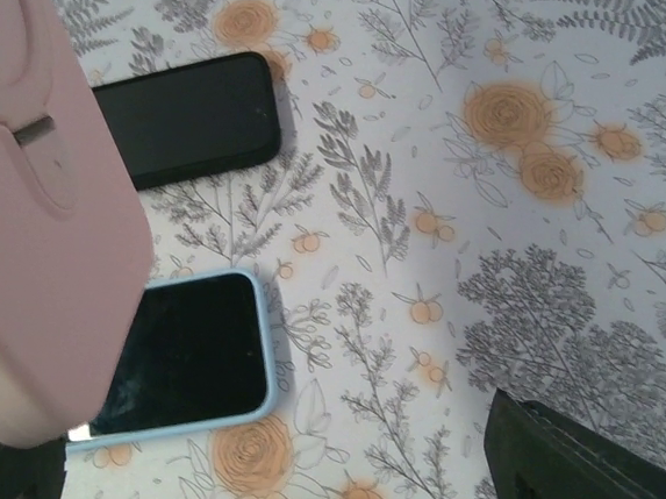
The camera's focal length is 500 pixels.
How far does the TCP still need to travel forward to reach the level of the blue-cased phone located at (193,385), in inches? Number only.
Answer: 4.5
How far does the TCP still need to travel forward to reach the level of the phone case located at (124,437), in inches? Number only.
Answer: 4.0
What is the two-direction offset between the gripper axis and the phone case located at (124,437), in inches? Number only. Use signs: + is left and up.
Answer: (+3.0, -4.2)
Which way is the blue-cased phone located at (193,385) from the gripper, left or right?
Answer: left
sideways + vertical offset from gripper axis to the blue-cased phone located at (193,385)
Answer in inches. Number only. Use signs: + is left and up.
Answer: (+1.8, -3.4)
